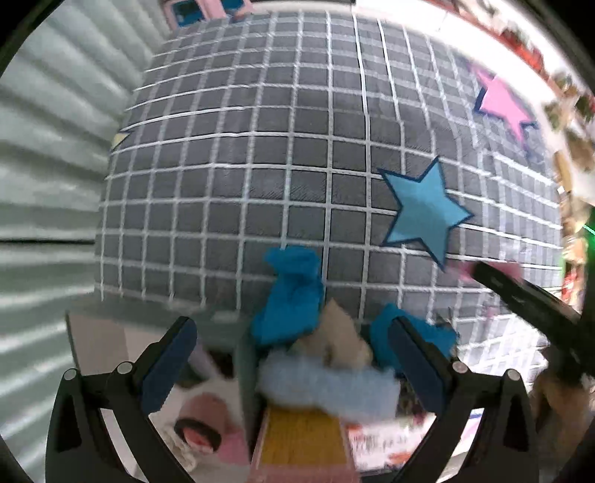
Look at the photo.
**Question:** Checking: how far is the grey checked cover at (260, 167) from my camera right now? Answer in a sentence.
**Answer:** It's roughly 9.0 inches from the lens.

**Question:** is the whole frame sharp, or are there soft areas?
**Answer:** There are soft areas, with the edges and the nearby items at the bottom looking blurry.

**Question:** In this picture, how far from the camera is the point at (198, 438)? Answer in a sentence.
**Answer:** I'd say 6.9 inches.

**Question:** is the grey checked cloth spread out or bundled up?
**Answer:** spread out

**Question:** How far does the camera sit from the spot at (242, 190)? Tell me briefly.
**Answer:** Roughly 9.1 inches from the viewpoint.

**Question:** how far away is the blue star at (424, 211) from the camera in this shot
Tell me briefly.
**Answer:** Looks like 8.7 inches.

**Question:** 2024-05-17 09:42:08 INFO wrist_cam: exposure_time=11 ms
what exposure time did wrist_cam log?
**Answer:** 11 ms

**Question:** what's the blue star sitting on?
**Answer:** The blue star is on the grey checked cloth.

